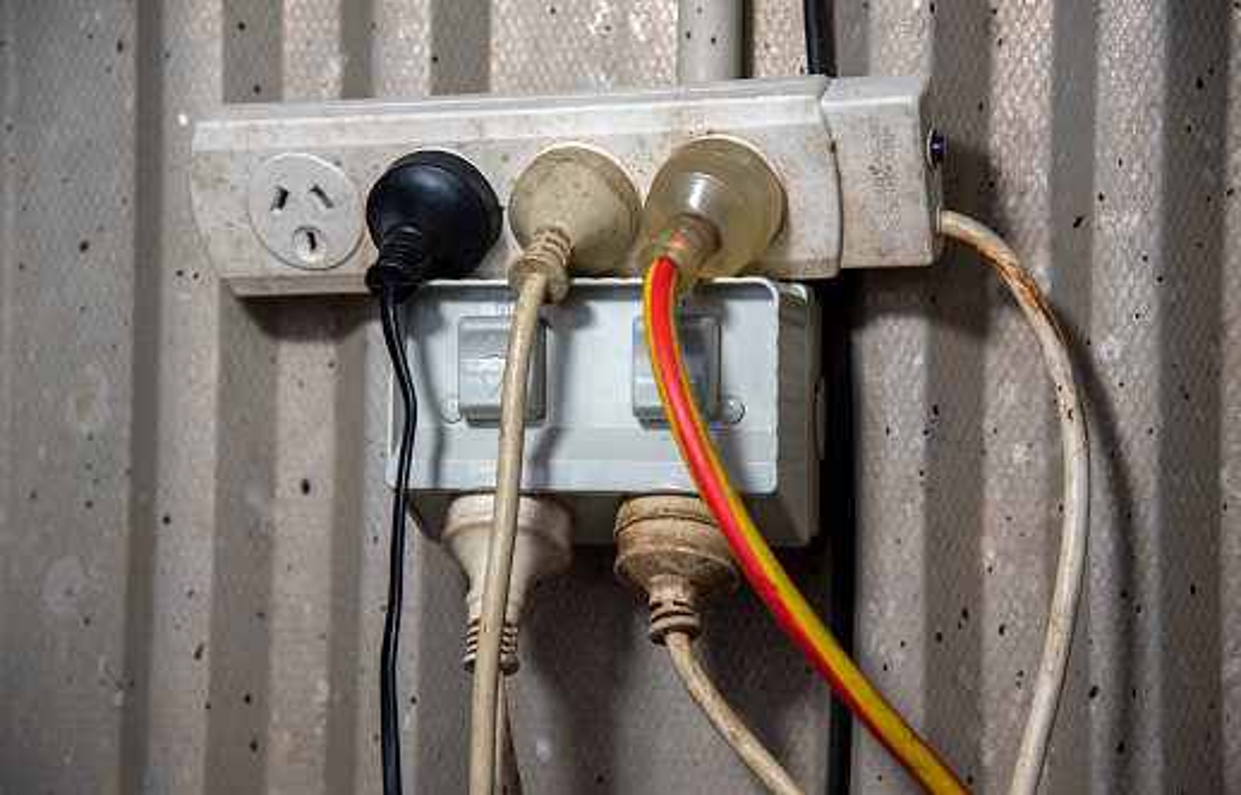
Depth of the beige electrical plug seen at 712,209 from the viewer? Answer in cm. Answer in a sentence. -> In this image, the depth of the beige electrical plug seen at 712,209 is roughly 50.7cm.
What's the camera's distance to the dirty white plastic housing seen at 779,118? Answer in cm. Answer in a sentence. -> Judging by eye, the dirty white plastic housing seen at 779,118 is 53.0cm from the camera.
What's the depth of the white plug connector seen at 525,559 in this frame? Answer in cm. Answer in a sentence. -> The scene depth at the white plug connector seen at 525,559 is 52.9cm.
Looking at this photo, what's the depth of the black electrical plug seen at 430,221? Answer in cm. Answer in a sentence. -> The black electrical plug seen at 430,221 has a depth from the camera of 53.4cm.
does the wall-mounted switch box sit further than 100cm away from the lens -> nope
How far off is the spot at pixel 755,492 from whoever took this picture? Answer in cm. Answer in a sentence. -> Judging by eye, the spot at pixel 755,492 is 52.3cm from the camera.
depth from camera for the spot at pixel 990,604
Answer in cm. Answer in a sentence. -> The spot at pixel 990,604 has a depth from the camera of 58.1cm.
